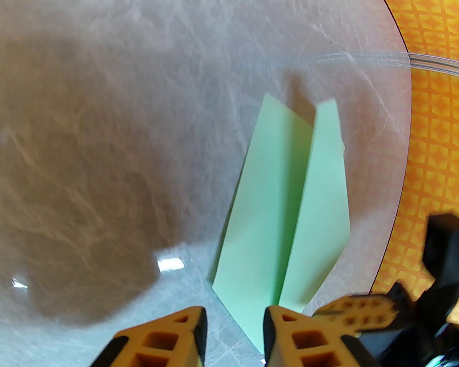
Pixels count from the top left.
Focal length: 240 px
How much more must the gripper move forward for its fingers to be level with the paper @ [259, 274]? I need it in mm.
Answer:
45 millimetres
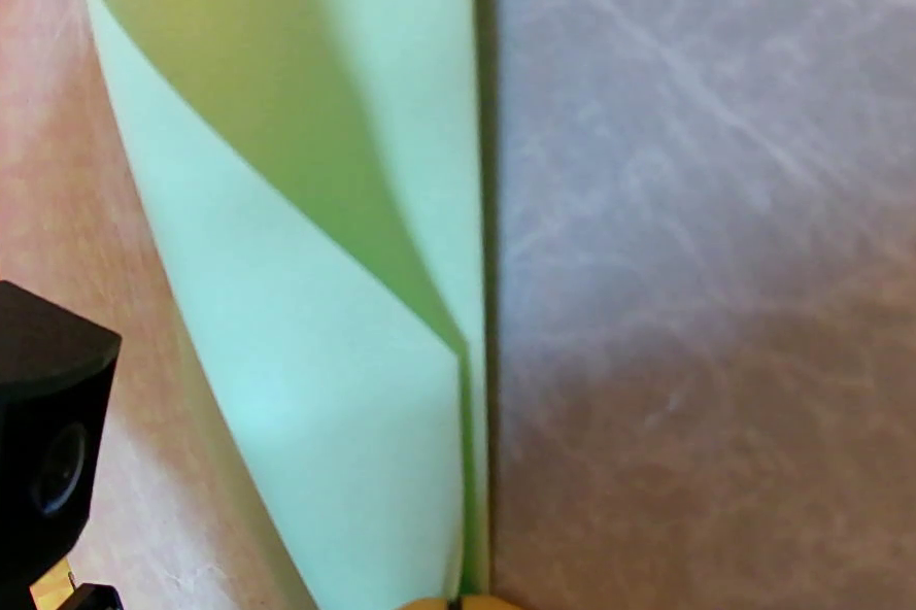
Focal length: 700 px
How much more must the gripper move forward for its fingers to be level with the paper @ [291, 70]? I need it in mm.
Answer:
36 millimetres
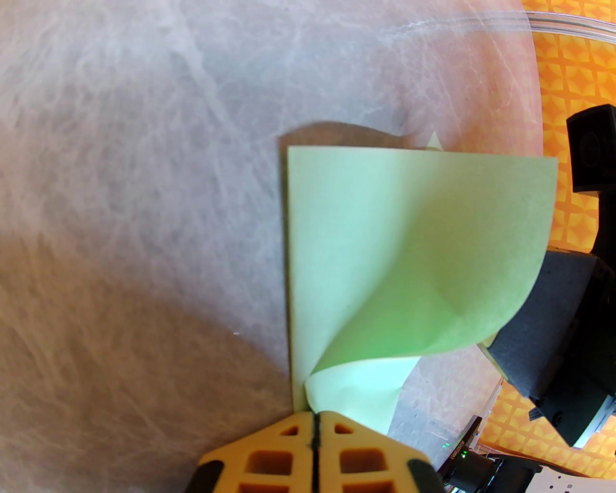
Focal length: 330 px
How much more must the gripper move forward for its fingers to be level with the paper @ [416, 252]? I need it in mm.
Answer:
18 millimetres
